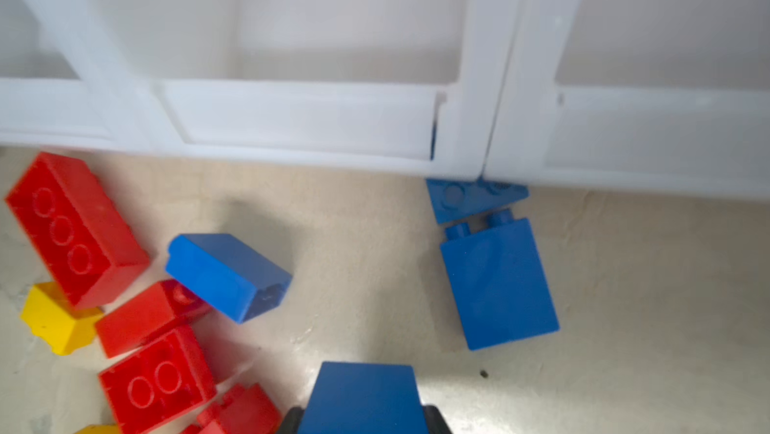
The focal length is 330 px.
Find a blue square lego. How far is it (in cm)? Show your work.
Location: (493, 259)
Endpoints: (483, 230), (514, 339)
Size in the image = √((514 − 483)² + (339 − 230)²) = 113 px
Physical size ≈ 3.8 cm
Depth = focal length × physical size ÷ size in the image = 330 × 3.8 ÷ 113 = 11.1 cm
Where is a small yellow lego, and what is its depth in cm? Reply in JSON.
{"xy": [63, 326], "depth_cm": 16.4}
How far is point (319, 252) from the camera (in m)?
0.149
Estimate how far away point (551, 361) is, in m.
0.129
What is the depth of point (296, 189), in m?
0.151
